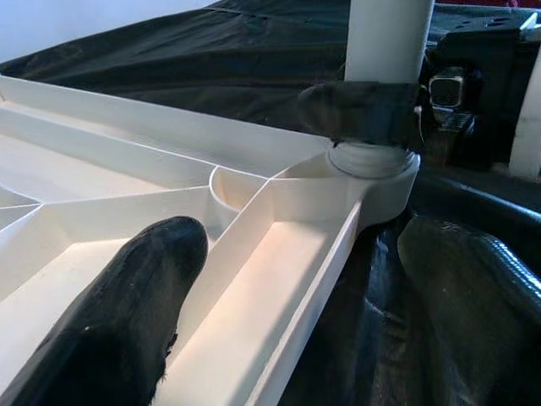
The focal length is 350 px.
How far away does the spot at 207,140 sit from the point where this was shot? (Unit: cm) 25.5
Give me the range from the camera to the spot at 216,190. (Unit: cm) 19.3
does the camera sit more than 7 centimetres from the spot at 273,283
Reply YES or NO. YES
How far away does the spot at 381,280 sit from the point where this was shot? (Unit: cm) 16.2
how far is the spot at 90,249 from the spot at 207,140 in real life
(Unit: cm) 11.0
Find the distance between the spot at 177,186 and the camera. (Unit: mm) 218
